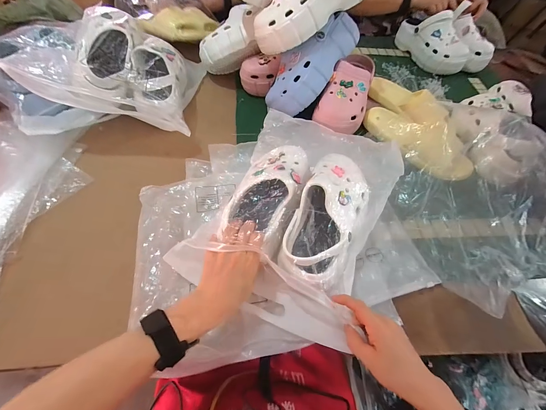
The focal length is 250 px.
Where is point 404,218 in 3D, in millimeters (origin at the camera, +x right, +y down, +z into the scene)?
(254, 26, 487)

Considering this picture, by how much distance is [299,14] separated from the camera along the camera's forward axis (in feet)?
1.627

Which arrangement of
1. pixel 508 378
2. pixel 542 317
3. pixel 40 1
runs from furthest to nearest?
pixel 40 1 > pixel 508 378 > pixel 542 317

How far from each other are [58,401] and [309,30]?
0.659 metres

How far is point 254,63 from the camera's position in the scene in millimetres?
645

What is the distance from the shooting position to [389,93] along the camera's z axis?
2.328ft

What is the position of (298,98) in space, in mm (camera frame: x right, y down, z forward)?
(58, -238, 567)

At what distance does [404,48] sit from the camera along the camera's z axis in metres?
0.887

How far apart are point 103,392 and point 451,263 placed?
1.679 feet

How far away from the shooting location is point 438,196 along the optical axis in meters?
0.495

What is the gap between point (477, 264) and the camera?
41.2 centimetres

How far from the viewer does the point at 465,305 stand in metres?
0.432

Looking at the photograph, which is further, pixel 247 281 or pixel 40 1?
pixel 40 1

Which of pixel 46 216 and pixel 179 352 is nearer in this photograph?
pixel 179 352

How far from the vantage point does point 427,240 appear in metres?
0.473

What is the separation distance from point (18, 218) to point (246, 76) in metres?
0.561

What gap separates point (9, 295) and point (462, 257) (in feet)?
2.389

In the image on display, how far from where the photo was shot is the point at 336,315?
13.94 inches

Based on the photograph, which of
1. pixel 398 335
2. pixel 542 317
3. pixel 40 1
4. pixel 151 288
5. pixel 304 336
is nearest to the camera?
pixel 398 335

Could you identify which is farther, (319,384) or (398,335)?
(319,384)

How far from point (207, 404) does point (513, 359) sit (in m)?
0.670

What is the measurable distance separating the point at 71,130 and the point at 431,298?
30.86 inches

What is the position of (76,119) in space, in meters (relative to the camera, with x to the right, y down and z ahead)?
(-0.437, -0.190, 0.563)
